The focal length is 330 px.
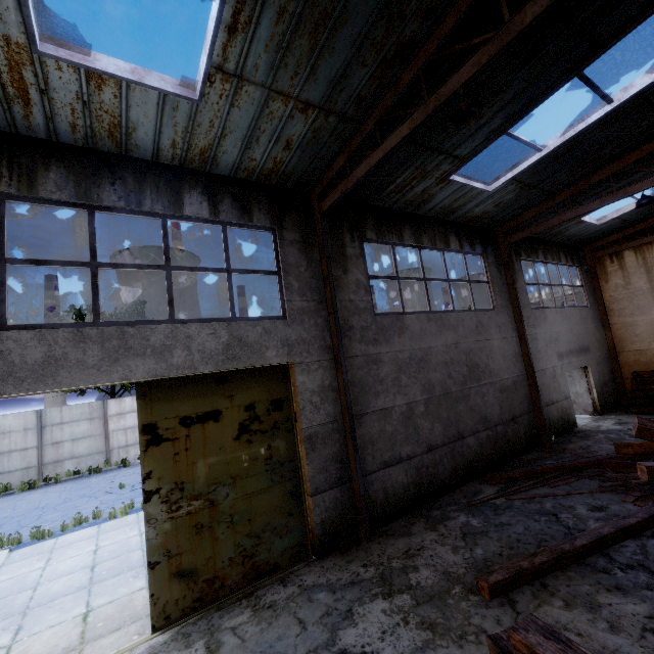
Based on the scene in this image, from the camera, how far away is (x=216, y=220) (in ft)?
21.6

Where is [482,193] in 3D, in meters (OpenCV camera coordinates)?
(4.56, -3.90, 9.56)

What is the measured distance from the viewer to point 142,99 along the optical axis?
4.95m

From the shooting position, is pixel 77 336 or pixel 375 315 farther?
pixel 375 315

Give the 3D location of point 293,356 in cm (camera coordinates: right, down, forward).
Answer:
(-70, 61, 689)

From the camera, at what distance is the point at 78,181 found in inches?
212

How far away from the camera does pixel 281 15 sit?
424cm

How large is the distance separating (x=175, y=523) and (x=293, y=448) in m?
2.39

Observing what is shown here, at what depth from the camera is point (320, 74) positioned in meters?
5.10

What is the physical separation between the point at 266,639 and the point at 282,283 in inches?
234

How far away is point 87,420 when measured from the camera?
60.0ft

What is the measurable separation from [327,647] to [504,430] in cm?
822

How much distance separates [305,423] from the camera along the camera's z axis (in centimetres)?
675

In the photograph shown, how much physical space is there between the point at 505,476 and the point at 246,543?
6802 mm

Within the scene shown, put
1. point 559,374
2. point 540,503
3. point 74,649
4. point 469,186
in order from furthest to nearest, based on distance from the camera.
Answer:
point 559,374
point 469,186
point 540,503
point 74,649

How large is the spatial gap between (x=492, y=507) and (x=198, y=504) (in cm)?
638

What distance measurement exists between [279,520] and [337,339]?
3.77m

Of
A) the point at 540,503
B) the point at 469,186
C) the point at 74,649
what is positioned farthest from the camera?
the point at 469,186

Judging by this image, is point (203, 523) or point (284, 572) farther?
point (284, 572)

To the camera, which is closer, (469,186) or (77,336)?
(77,336)

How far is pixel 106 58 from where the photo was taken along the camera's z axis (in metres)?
4.46

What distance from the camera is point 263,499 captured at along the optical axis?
625 cm

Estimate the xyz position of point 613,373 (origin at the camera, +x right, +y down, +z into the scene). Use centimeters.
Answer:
(1381, 224, 1575)
